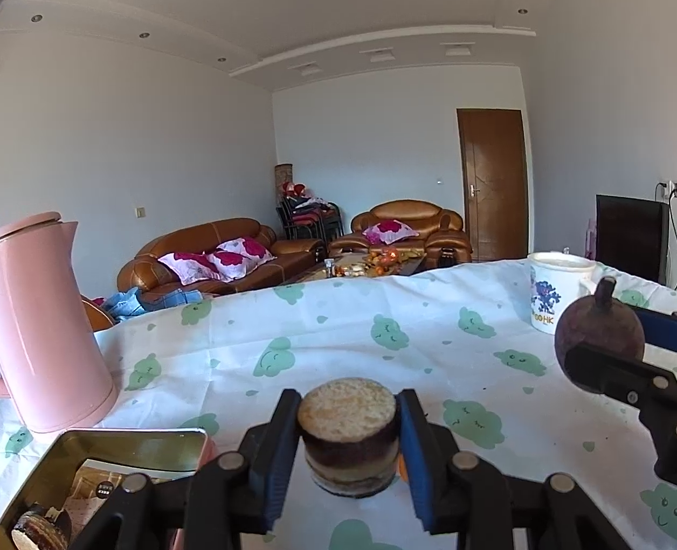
> How far is the spot at (x=267, y=476) from where the picture was taken? (in m) Reply in plain English.
The distance from the camera to the spot at (x=267, y=476) is 0.07 m.
> camera to the spot at (x=385, y=256) distance pls
(in m) Reply in plain English.
Looking through the camera, the spot at (x=385, y=256) is about 2.21 m away.
> In this photo, does the spot at (x=322, y=232) lie less than 10 m from the point the shot was taken from? Yes or no?
Yes.
> What is the direct line distance between the spot at (x=267, y=476) and the spot at (x=129, y=242)? (in m) Reply in plain English.
The spot at (x=267, y=476) and the spot at (x=129, y=242) sit about 2.93 m from each other.
> Out of the spot at (x=508, y=250) and the spot at (x=129, y=242), which one is the farther away? Reply in plain English.
From the camera's viewpoint, the farther of the spot at (x=508, y=250) and the spot at (x=129, y=242) is the spot at (x=508, y=250).
